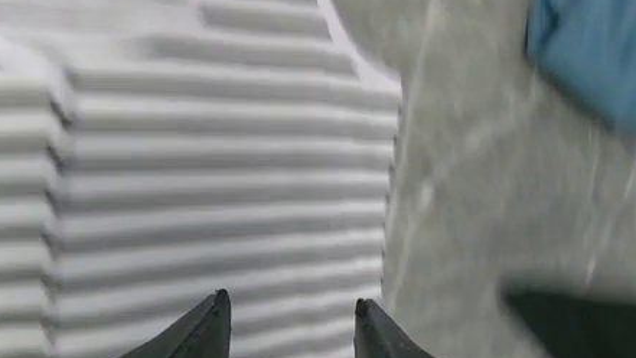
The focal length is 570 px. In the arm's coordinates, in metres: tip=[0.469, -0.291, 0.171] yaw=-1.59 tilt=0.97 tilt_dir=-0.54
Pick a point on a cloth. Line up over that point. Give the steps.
Cloth: pixel (635, 18)
Spot straight below the gripper: (118, 255)
Gap right in the picture ≈ 0.364 m
Gap up in the picture ≈ 0.165 m
Picture right, in the arm's axes = (cos(yaw), sin(yaw)) = (cos(-1.59), sin(-1.59)) = (-0.019, -1.000)
Picture up, in the arm's axes = (-sin(yaw), cos(yaw)) = (1.000, -0.019)
Move = gap right × picture right + gap up × picture up = 0.364 × (-0.019, -1.000) + 0.165 × (1.000, -0.019) = (0.158, -0.367) m
Goal = tip + move = (0.469, -0.291) + (0.158, -0.367) = (0.627, -0.658) m
Length of the move = √(0.158² + (-0.367)²) = 0.400 m
Lined up before moving (within 0.02 m)? 0.400 ≥ 0.02, so no
